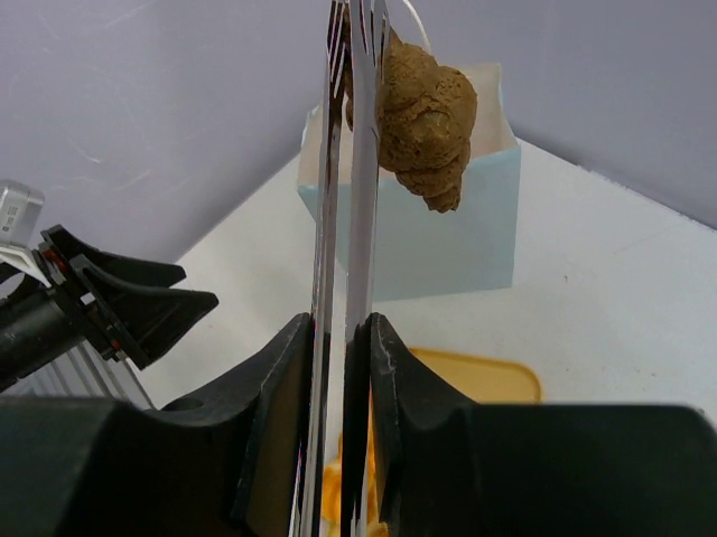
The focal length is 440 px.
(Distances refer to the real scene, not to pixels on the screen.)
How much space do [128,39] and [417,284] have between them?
0.499 m

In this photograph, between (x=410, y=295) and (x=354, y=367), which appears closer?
(x=354, y=367)

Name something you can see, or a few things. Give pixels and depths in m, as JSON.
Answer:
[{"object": "roll", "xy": [420, 118], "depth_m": 0.202}]

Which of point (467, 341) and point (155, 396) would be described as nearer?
point (467, 341)

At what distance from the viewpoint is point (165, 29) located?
59.3 cm

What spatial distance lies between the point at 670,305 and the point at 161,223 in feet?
2.518

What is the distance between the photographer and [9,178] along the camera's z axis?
563mm

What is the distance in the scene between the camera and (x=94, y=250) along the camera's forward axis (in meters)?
0.398

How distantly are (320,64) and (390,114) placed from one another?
67.9cm

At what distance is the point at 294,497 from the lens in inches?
4.64

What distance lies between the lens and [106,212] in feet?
2.213

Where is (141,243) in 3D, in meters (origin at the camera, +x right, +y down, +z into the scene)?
(-0.372, -0.054, 0.747)

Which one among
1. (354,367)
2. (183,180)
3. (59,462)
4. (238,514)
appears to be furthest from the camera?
(183,180)

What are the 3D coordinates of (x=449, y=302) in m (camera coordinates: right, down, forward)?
(0.126, 0.038, 0.611)

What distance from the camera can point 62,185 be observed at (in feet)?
2.004

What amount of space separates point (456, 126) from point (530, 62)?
502 millimetres

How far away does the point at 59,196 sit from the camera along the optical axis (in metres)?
0.616

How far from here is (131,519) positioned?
1.61 inches
